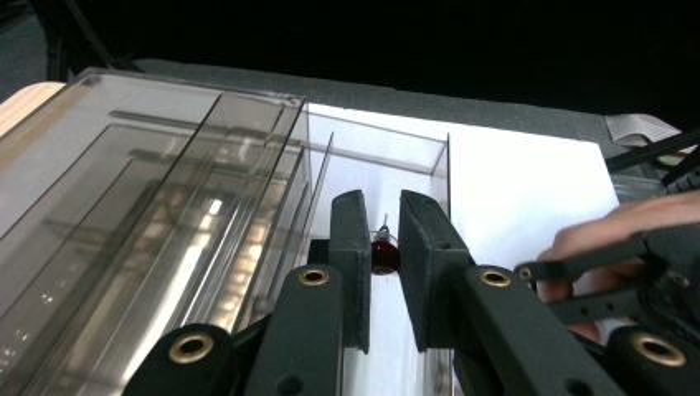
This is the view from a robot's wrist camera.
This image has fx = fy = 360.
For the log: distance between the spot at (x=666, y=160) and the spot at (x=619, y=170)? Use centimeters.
Around 22 cm, point to point.

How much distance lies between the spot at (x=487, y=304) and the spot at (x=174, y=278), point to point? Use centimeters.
I'd say 22 cm.

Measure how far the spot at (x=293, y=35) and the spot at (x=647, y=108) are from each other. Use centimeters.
That's roughly 143 cm.

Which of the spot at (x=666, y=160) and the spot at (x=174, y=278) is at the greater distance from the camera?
The spot at (x=666, y=160) lies farther out.

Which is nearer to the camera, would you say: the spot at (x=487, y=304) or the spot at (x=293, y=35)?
The spot at (x=487, y=304) is nearer.

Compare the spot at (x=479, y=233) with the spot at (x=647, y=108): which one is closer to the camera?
The nearer one is the spot at (x=479, y=233).

